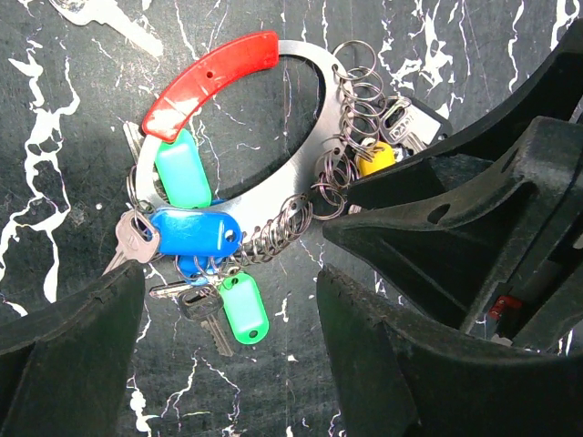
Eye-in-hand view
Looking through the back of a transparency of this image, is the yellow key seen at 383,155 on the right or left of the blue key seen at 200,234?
Left
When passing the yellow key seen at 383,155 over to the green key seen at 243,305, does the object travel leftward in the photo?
Yes
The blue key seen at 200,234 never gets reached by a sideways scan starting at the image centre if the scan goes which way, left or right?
Right
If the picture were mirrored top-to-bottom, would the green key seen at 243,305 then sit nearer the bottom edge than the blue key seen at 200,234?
No
